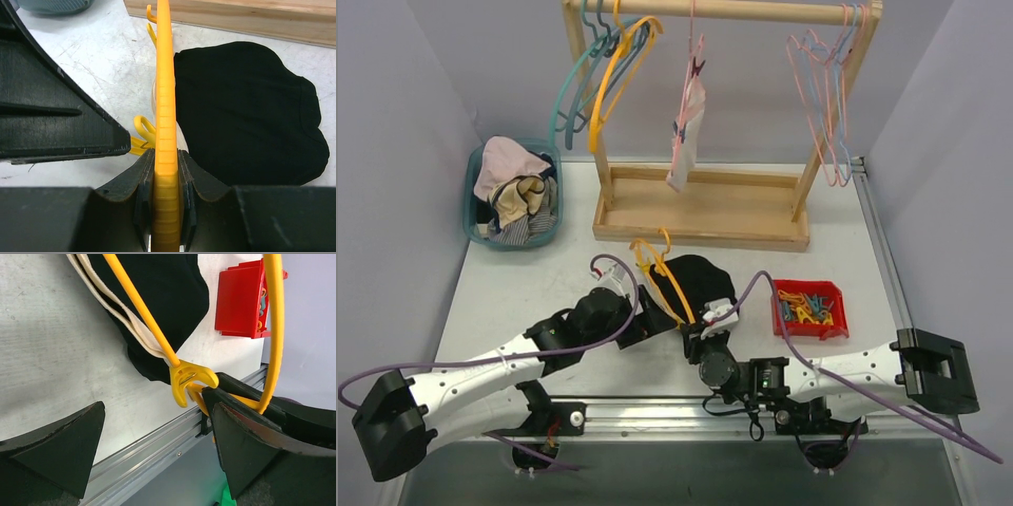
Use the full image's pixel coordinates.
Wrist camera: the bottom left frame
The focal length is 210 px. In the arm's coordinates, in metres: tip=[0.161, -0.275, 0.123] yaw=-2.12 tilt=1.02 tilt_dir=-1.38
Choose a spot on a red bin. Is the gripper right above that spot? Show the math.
Red bin: pixel (239, 301)
Where the gripper would land: (84, 380)
Gap right in the image ≈ 0.255 m
Gap up in the image ≈ 0.095 m
Image right, in the arm's axes = (cos(yaw), sin(yaw)) = (cos(-2.12), sin(-2.12)) = (-0.522, -0.853)
Image up, in the arm's axes = (-sin(yaw), cos(yaw)) = (0.853, -0.522)
Move = gap right · image right + gap up · image up = 0.255 · (-0.522, -0.853) + 0.095 · (0.853, -0.522) = (-0.052, -0.267) m
Goal = tip + move = (0.161, -0.275) + (-0.052, -0.267) = (0.109, -0.542) m
Distance to move = √((-0.052)² + (-0.267)²) = 0.272 m
Lined up (within 0.02 m)? 0.272 ≥ 0.02, so no
